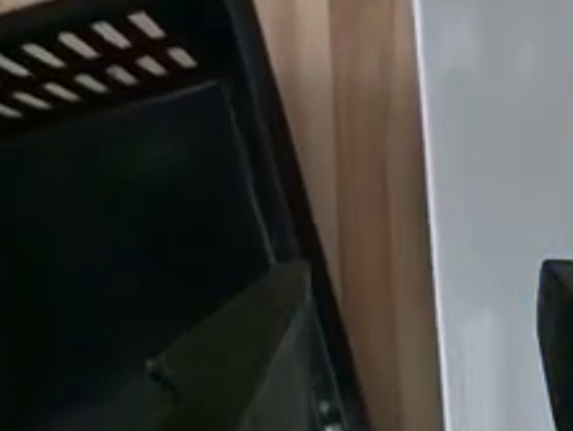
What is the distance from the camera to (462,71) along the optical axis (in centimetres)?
19.1

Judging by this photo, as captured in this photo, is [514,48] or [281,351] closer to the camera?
[281,351]

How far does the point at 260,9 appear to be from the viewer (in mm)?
195

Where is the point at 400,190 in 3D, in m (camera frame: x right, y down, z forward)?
(0.027, -0.006, 0.196)

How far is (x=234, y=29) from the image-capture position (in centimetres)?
14.2

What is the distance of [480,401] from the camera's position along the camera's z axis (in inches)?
7.88

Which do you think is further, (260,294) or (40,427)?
(40,427)

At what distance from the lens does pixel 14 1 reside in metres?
0.201

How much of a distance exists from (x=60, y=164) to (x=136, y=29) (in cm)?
5.9

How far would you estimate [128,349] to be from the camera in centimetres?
20.5

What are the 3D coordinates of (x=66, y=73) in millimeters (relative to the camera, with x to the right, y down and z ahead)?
(-43, -28, 167)

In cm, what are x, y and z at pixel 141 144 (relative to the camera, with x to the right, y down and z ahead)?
(-3.3, -1.7, 19.8)

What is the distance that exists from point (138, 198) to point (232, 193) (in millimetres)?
22

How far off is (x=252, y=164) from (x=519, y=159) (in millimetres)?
62

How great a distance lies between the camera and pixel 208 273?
201 millimetres

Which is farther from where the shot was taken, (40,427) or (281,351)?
(40,427)

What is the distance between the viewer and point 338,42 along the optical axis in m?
0.194

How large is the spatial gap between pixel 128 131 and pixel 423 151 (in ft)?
0.226

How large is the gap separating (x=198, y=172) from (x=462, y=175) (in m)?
0.062

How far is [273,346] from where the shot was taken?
79mm
